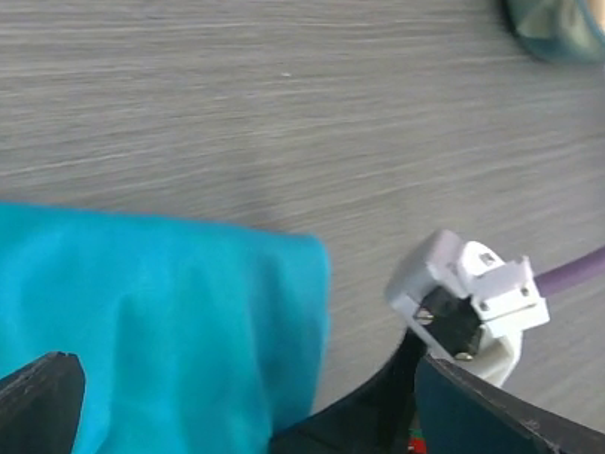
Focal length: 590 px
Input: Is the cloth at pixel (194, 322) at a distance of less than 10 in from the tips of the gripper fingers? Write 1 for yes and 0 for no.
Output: 1
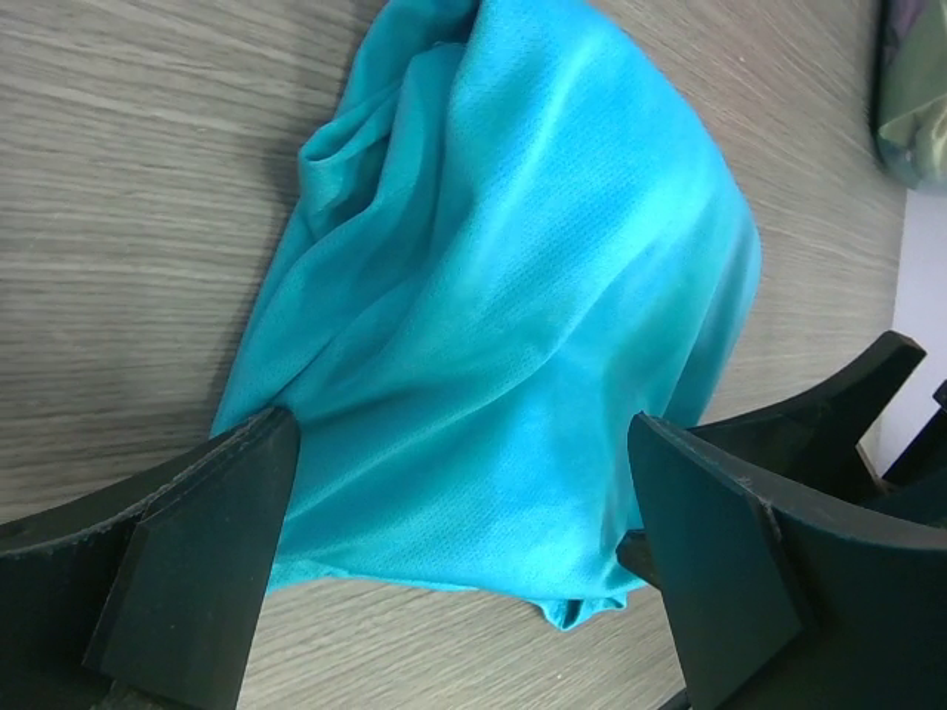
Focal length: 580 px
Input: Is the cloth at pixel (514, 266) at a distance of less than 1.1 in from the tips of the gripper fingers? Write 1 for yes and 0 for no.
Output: 0
